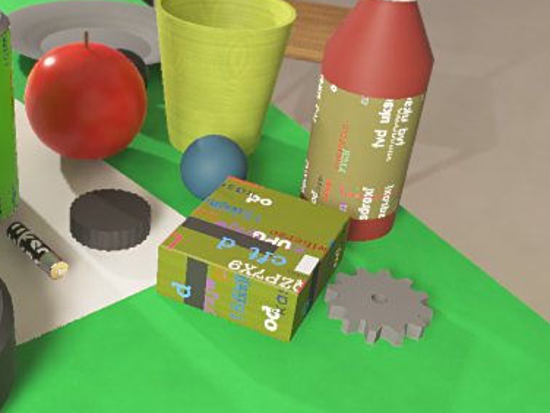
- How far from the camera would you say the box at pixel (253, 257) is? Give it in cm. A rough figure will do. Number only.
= 37
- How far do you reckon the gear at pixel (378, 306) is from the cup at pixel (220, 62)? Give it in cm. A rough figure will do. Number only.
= 18
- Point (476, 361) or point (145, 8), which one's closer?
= point (476, 361)
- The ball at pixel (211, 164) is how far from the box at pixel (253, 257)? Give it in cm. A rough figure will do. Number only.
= 9
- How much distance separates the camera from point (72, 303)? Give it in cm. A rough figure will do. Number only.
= 37
